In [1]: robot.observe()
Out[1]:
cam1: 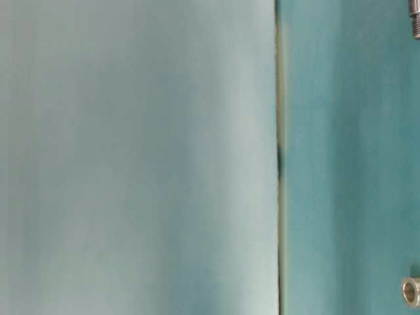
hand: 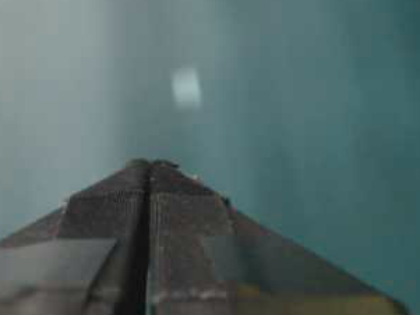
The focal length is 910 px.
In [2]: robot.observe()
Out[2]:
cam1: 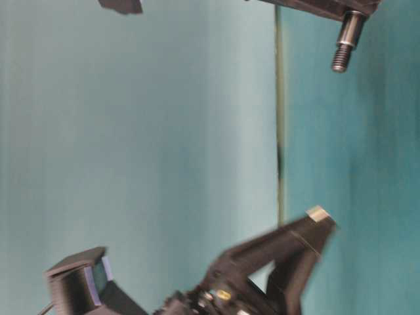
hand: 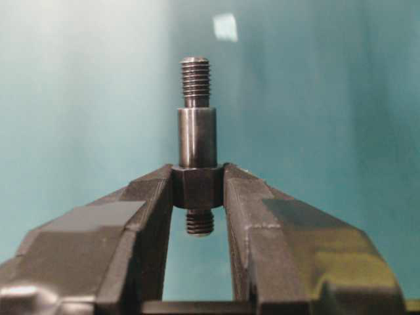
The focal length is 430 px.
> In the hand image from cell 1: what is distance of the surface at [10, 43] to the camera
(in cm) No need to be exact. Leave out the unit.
44
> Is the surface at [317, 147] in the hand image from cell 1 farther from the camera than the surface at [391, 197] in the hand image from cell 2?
Yep.
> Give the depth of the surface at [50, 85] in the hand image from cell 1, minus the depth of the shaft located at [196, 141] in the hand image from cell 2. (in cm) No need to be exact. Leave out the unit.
27
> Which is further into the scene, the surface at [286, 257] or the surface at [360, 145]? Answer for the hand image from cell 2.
surface at [360, 145]
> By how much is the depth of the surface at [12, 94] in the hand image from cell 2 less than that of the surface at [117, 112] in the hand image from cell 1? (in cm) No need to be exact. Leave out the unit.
17
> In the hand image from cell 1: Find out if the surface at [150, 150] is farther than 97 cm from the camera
Nope.
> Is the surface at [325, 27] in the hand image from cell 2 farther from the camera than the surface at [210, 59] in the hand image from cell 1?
Nope.
